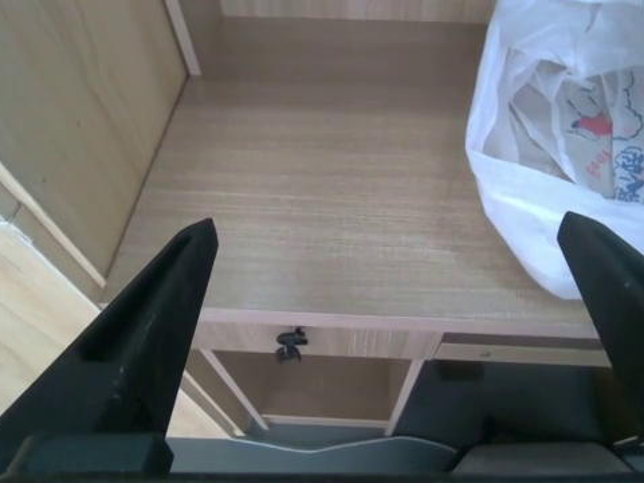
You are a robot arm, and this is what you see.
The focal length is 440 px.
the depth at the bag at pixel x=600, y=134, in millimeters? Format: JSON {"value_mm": 496}
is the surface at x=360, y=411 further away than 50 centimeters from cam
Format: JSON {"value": true}
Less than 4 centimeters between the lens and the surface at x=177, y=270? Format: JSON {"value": false}
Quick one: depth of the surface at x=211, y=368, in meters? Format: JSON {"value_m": 0.70}
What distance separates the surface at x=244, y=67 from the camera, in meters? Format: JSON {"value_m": 0.59}
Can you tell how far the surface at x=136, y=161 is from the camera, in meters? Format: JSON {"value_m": 0.46}
